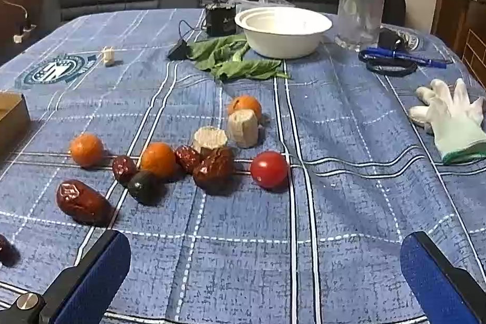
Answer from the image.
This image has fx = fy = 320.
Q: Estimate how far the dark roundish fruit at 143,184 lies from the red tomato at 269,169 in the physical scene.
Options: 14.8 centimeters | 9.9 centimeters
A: 9.9 centimeters
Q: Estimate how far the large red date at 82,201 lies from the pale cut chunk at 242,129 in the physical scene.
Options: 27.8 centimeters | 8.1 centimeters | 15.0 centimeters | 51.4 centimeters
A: 15.0 centimeters
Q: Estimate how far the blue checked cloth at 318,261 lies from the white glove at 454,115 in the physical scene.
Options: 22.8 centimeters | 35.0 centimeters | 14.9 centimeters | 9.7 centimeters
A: 22.8 centimeters
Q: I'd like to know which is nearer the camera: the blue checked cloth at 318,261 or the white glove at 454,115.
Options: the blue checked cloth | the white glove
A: the blue checked cloth
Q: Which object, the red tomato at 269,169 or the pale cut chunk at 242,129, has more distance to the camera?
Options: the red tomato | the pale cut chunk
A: the pale cut chunk
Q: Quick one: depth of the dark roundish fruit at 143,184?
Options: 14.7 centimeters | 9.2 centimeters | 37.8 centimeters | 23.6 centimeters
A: 23.6 centimeters
